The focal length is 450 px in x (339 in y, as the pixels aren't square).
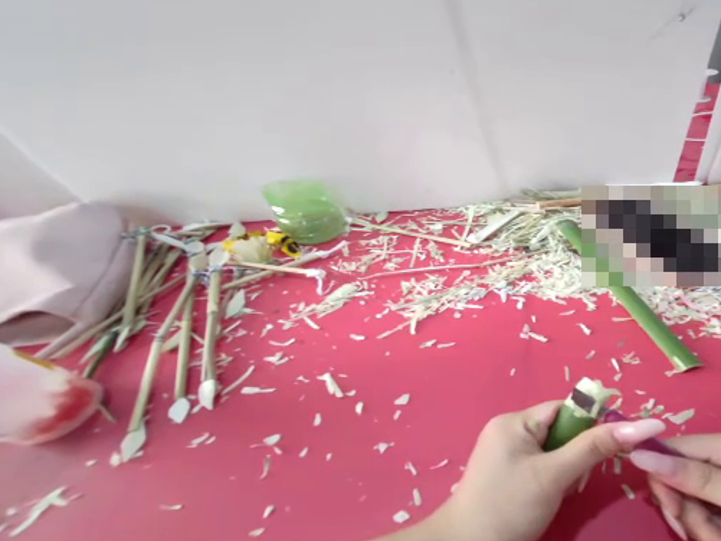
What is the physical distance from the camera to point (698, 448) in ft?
0.590

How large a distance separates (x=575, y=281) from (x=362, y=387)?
21.2cm

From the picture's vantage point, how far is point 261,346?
42.7 centimetres

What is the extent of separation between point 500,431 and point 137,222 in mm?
524

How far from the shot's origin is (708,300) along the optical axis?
1.027ft

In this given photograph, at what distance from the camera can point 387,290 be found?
0.448 metres

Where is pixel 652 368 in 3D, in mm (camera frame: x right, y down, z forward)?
(204, 97, 282)

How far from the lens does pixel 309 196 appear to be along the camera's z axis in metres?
0.543

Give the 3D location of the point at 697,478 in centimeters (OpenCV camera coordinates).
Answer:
(14.7, 12.9, 16.9)

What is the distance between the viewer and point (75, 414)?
400 millimetres

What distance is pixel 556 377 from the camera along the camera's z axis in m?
0.305

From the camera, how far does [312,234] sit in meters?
0.561

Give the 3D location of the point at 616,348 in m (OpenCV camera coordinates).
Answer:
(0.188, 0.081, 0.306)

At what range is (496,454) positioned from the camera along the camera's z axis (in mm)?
214
